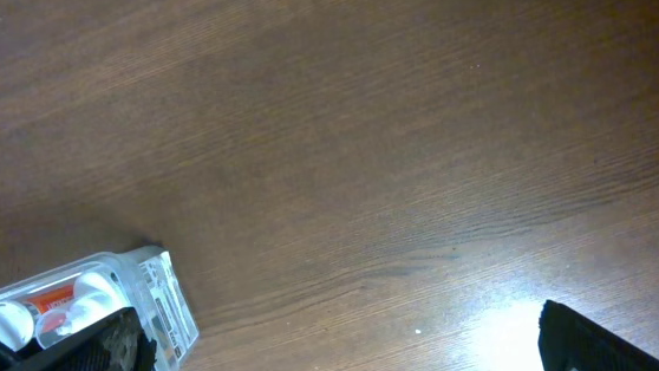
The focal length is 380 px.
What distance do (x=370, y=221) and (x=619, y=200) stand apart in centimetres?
24.7

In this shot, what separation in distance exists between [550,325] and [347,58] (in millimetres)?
332

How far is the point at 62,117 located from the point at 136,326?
1.276ft

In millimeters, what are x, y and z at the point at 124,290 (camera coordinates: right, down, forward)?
(-158, 80, 291)

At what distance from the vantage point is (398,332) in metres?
0.387

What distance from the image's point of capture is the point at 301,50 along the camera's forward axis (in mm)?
377

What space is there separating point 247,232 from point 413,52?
24.2 cm

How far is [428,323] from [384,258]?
80 millimetres

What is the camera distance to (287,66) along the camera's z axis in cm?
37.8

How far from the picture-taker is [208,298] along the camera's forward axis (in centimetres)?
38.9

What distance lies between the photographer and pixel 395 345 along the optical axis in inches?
15.27

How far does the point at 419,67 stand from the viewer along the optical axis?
37.5cm

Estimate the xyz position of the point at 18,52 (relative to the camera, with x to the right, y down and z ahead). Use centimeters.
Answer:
(-31.5, -13.5, 38.3)

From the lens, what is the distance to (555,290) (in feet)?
1.253

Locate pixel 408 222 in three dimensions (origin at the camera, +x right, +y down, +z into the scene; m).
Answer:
(0.078, 0.037, 0.382)

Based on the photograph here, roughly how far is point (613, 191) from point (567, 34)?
0.526ft

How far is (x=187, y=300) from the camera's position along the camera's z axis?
0.390 metres

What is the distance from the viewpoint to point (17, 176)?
0.387m
